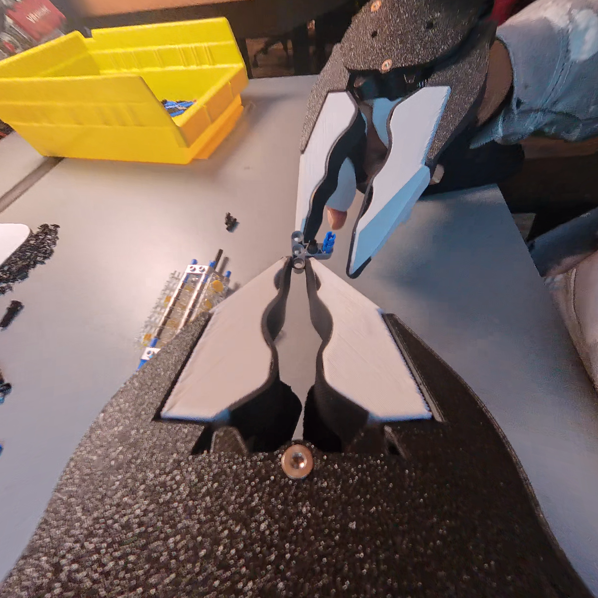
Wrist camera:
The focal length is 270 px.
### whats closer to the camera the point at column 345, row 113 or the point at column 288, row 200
the point at column 345, row 113

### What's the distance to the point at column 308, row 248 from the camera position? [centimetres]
about 14.9 centimetres

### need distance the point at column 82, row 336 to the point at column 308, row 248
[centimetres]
about 20.4 centimetres

